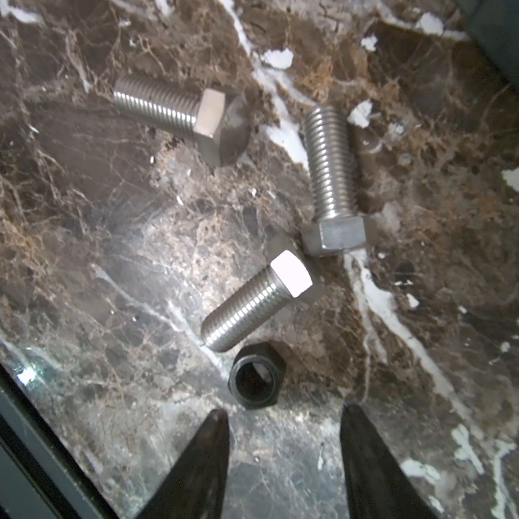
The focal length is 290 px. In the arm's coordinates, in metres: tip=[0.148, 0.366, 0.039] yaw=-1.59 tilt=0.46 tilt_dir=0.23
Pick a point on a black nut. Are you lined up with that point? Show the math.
Black nut: pixel (257, 382)
Going straight down, the gripper lands at: (291, 382)
Error right in the image ≈ -0.013 m
Error up in the image ≈ 0.001 m
Image right, in the arm's axes = (cos(yaw), sin(yaw)) = (cos(-1.59), sin(-1.59)) = (-0.019, -1.000)
Image up, in the arm's axes = (-sin(yaw), cos(yaw)) = (1.000, -0.019)
Move = error right × image right + error up × image up = -0.013 × (-0.019, -1.000) + 0.001 × (1.000, -0.019) = (0.001, 0.013) m
New position = tip + move = (0.148, 0.366) + (0.001, 0.013) = (0.149, 0.379) m
Length of the move = √(0.001² + 0.013²) = 0.013 m
Lined up (within 0.02 m)? 0.013 < 0.02, so yes
